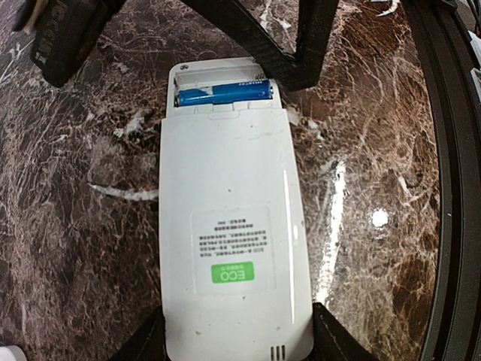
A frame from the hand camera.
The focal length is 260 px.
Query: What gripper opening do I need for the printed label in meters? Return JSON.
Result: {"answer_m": 0.028}
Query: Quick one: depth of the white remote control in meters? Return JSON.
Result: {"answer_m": 0.091}
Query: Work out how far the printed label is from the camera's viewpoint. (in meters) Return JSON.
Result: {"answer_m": 0.087}
